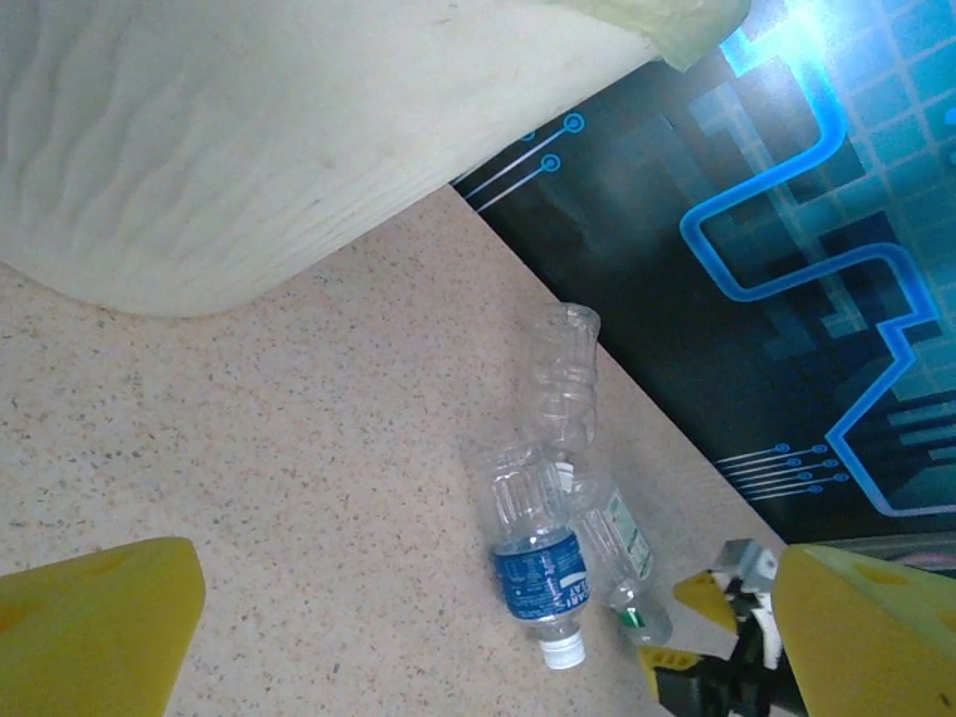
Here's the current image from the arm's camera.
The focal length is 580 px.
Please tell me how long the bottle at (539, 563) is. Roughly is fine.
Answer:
16 cm
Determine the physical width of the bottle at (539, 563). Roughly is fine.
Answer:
6 cm
